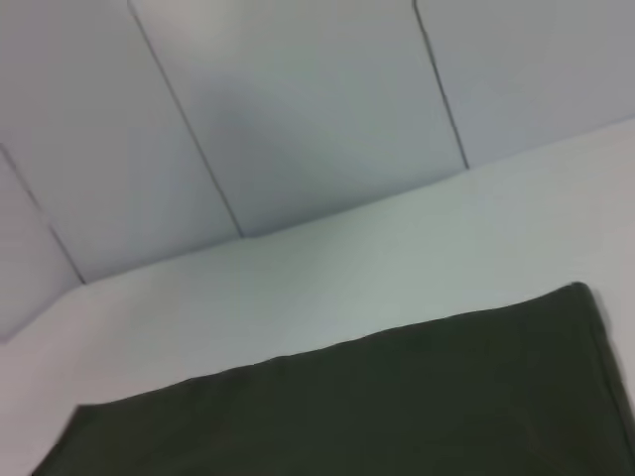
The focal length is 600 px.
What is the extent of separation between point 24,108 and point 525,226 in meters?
0.826

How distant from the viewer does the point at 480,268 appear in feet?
1.927

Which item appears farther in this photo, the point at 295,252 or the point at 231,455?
the point at 295,252

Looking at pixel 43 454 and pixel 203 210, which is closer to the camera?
pixel 43 454

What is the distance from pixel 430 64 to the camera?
806mm

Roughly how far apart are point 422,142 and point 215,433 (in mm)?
519

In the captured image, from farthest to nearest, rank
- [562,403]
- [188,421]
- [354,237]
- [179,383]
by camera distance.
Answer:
[354,237] > [179,383] > [188,421] > [562,403]

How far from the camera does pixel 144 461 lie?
19.87 inches

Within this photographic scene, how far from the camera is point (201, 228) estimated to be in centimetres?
102.1

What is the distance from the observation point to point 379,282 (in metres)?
0.649

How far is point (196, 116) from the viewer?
0.926 metres

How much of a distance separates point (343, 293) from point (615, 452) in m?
0.359

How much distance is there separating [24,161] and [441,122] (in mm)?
723

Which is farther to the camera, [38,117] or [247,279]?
[38,117]

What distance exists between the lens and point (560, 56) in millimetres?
766

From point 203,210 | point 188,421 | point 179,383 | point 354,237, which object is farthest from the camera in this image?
point 203,210

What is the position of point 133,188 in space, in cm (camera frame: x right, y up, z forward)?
(-32.1, 8.9, 102.3)

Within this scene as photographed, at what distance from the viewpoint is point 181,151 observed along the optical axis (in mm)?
963

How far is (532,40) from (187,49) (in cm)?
47.6

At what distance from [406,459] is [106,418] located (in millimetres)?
346

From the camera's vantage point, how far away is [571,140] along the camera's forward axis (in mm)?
809

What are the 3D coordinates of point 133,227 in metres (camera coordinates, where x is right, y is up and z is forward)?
(-0.334, 0.024, 1.063)

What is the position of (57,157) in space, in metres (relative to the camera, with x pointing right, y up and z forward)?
(-0.455, 0.144, 1.038)
